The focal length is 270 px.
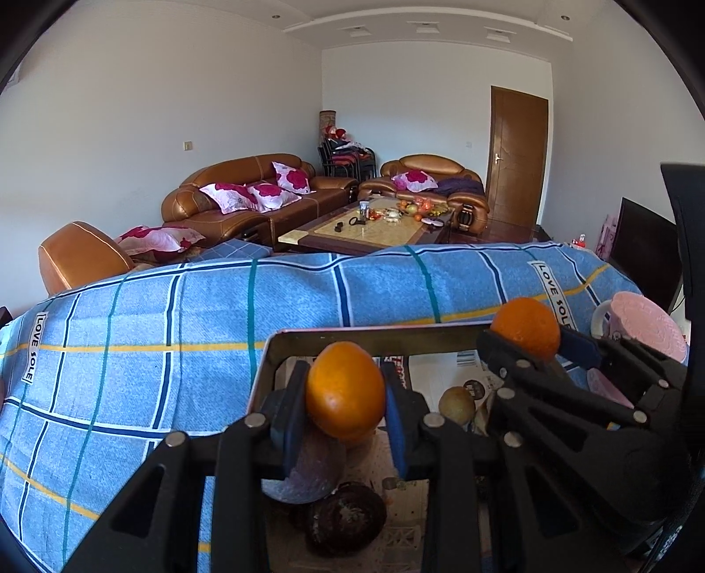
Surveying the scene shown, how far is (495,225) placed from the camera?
3272 mm

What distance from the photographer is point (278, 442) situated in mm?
69

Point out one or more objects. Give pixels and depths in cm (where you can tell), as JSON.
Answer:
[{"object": "pink lidded cup", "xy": [647, 326]}, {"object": "brown sofa", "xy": [235, 226], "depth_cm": 164.6}, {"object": "small yellow-green fruit", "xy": [457, 405], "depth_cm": 15.1}, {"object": "pale purplish round fruit", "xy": [304, 476], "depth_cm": 9.0}, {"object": "metal tray", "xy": [354, 336]}, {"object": "blue checked cloth", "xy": [132, 352], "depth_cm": 18.3}]

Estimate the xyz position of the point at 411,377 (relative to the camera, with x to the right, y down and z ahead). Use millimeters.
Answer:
(50, 56, 190)

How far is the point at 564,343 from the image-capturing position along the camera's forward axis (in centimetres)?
12.2

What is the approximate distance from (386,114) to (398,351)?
415.5 cm

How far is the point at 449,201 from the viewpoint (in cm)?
264.4

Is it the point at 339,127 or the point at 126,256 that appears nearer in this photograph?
the point at 126,256

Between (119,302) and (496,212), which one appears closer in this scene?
(119,302)

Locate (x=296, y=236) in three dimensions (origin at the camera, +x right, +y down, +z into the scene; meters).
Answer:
(-0.255, -0.347, 1.389)

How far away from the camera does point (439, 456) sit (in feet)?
0.195

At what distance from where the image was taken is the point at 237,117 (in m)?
2.248

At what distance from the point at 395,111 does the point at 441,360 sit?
4.137 meters

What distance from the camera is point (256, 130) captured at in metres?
2.549

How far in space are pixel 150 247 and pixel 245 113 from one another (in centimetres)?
225.8

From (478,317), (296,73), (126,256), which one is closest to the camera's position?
(478,317)

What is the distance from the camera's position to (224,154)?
7.500ft

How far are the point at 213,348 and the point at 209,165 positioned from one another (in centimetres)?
270.6
